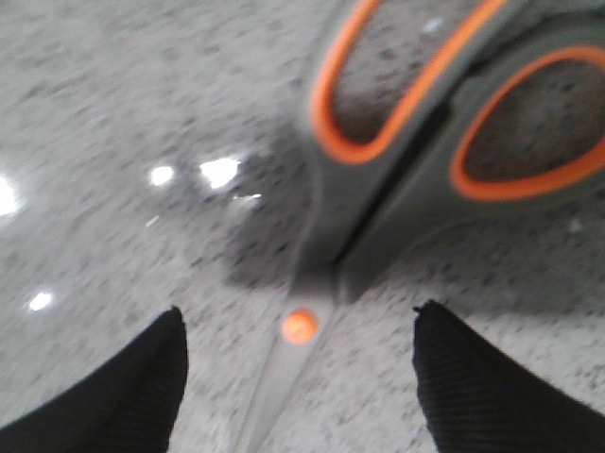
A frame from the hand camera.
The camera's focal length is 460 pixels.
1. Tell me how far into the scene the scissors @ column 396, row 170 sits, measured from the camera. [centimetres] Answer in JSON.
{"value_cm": 12.6}
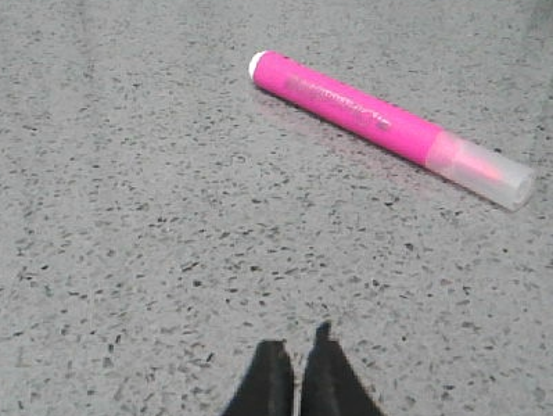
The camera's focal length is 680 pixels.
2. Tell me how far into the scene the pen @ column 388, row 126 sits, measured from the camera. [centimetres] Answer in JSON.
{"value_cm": 25.2}
